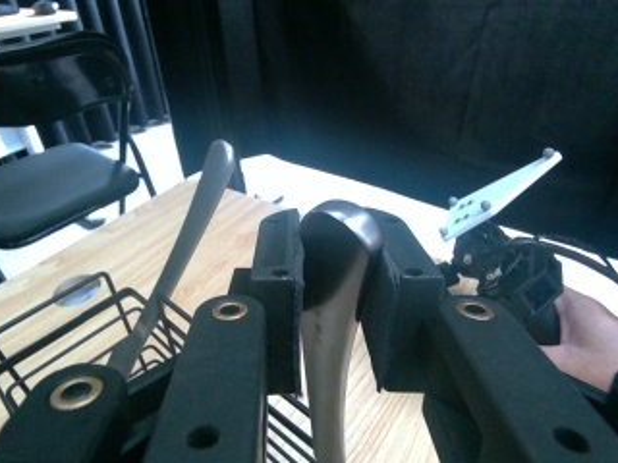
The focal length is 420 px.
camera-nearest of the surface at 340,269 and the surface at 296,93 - The surface at 340,269
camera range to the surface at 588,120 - 3.2 feet
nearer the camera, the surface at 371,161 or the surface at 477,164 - The surface at 477,164
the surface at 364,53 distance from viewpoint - 4.0 feet
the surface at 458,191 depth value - 4.1 feet
